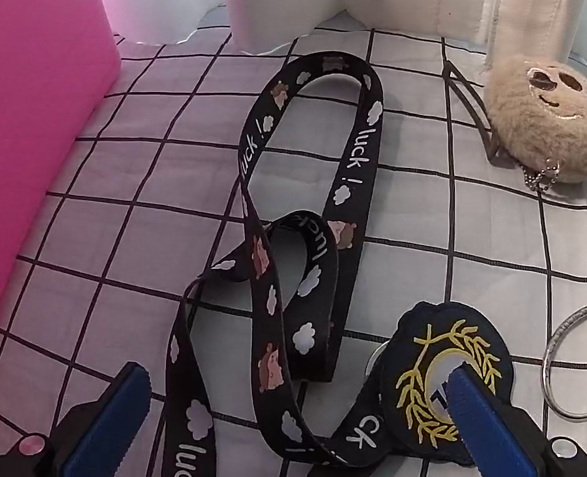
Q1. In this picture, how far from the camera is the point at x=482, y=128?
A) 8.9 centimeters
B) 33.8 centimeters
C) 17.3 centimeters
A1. C)

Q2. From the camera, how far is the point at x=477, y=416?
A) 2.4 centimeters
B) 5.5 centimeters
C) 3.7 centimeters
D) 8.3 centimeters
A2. D)

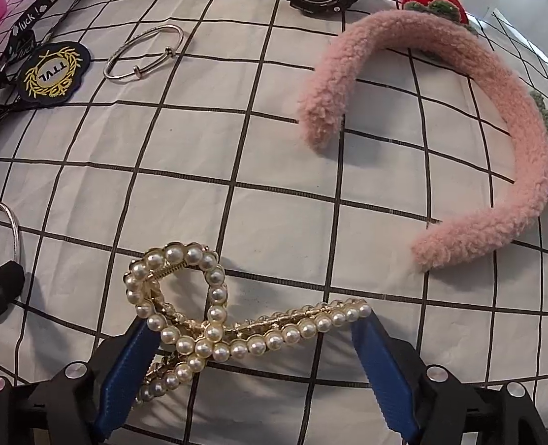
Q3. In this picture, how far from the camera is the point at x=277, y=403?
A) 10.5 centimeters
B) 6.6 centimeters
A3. A)

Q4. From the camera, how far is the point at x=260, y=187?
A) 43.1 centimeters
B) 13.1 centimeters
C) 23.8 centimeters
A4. B)

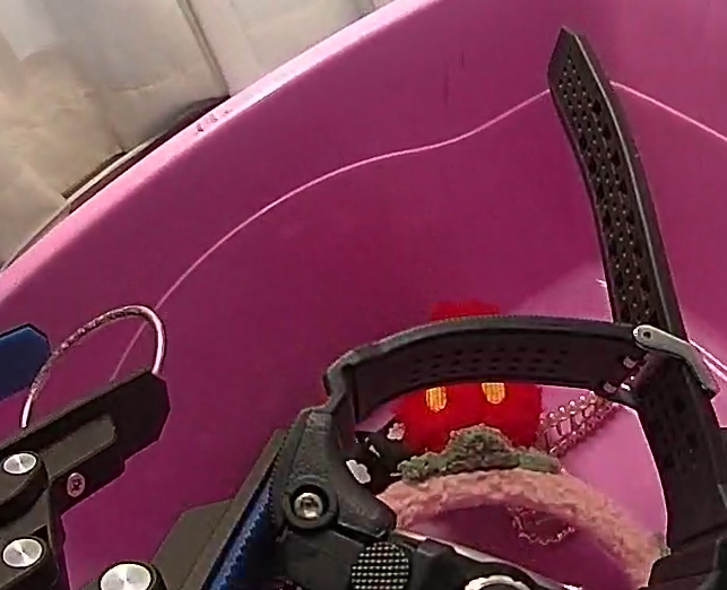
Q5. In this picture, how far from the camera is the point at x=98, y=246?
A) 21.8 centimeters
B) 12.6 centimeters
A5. A)

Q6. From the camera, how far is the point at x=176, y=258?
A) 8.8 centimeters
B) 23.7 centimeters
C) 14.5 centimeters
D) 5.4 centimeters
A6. B)

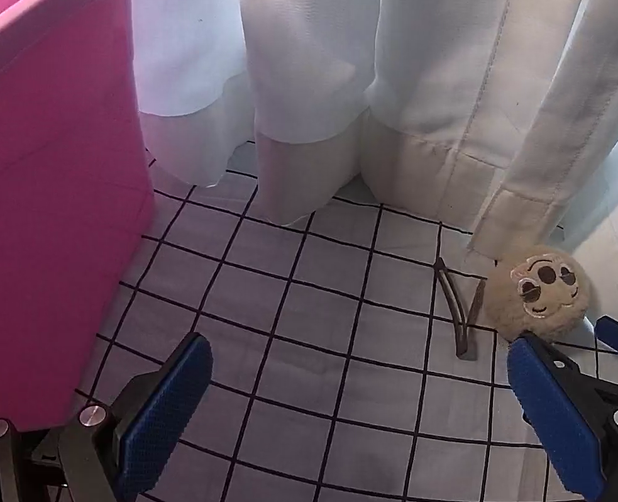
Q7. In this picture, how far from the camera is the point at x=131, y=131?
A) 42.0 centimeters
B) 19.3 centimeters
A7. B)

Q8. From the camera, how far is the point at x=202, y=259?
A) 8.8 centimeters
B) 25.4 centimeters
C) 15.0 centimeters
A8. B)

